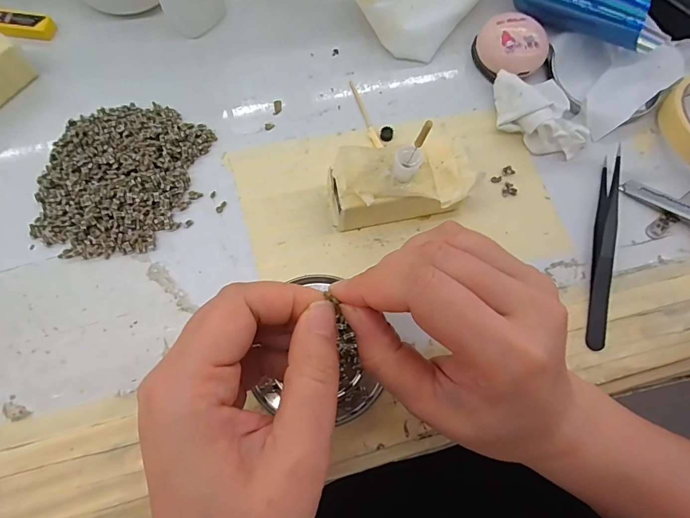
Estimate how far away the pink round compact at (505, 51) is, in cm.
28.4
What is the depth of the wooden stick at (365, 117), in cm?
27.4
